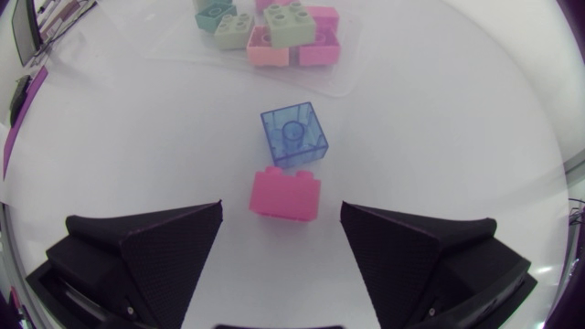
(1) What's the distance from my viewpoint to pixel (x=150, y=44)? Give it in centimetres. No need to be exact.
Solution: 19
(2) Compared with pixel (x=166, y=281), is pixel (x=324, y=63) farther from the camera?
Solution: Yep.
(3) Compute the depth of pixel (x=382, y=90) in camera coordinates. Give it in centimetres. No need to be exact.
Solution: 15
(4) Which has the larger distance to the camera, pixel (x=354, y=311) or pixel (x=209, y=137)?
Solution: pixel (x=209, y=137)
